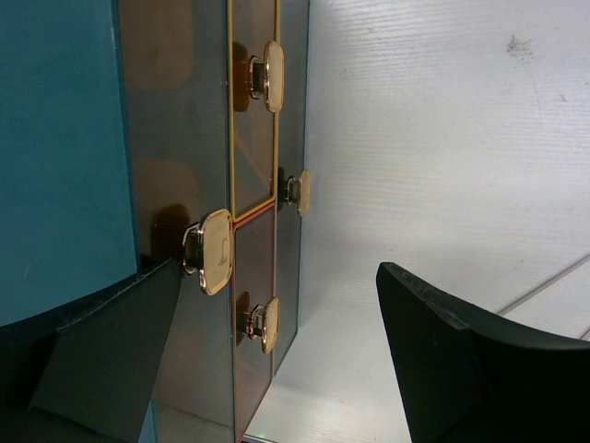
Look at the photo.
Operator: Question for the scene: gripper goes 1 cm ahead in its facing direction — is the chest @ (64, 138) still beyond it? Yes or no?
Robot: Yes
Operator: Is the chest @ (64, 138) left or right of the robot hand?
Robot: left
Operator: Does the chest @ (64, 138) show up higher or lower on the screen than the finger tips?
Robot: Higher
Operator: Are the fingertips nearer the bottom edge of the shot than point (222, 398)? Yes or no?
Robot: No
